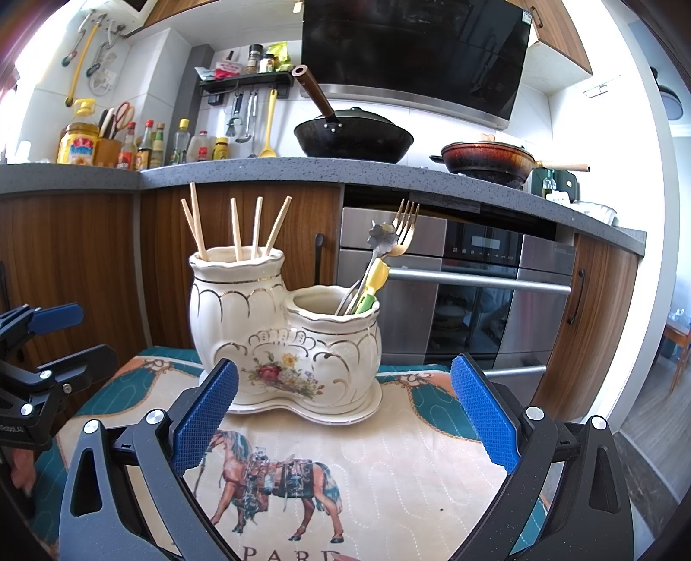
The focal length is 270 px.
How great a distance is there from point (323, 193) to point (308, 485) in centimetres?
44.1

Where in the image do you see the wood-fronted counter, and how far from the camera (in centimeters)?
[277, 173], 42.6 centimeters

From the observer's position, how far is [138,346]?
0.494 m

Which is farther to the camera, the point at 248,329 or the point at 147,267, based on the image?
the point at 147,267

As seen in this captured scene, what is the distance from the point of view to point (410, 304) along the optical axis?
517 mm

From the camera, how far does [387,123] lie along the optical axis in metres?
0.595

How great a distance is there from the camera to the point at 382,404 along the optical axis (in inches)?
10.27

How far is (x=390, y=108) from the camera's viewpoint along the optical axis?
0.910 meters

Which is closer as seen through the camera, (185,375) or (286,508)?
(286,508)

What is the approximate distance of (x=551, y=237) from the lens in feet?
1.842

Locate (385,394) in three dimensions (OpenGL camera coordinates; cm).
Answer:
(4.4, -12.2, -27.8)

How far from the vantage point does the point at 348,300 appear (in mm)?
251

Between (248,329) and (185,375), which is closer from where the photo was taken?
(248,329)

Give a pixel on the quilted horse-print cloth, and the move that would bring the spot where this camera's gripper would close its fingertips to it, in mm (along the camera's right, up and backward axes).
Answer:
[389,483], offset (32, -118, -33)

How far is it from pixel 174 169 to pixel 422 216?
50.2 cm

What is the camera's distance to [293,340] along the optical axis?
0.659 feet

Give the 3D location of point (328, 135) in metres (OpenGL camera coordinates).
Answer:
(-0.045, 0.384, -0.606)

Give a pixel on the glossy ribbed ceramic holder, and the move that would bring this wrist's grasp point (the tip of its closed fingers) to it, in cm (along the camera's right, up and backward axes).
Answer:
[285, 341], offset (-4.8, -0.8, -7.2)

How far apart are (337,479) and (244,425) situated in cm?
10.1

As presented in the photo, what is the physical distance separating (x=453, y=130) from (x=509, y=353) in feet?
2.977
